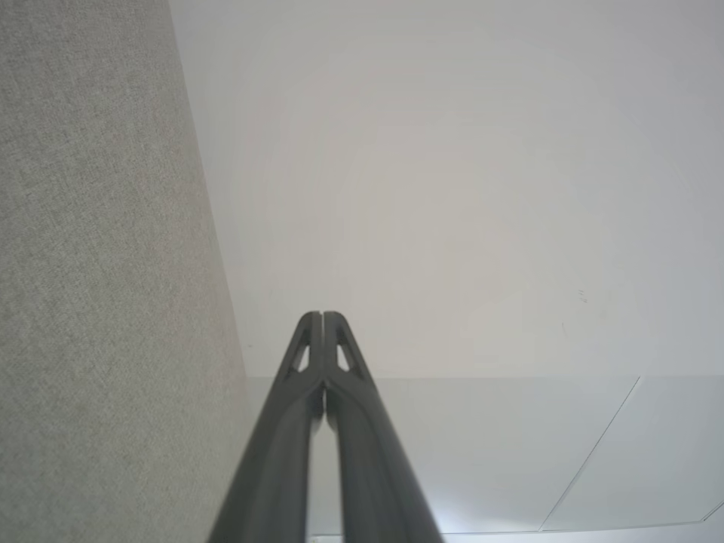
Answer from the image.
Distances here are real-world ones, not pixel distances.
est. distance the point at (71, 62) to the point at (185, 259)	16.8 centimeters.
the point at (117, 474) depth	20.8 centimeters.
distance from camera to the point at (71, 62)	17.2 centimeters.
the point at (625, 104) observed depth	41.1 centimeters.
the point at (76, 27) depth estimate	17.5 centimeters.
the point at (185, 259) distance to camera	30.8 centimeters.
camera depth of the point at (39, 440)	15.4 centimeters.
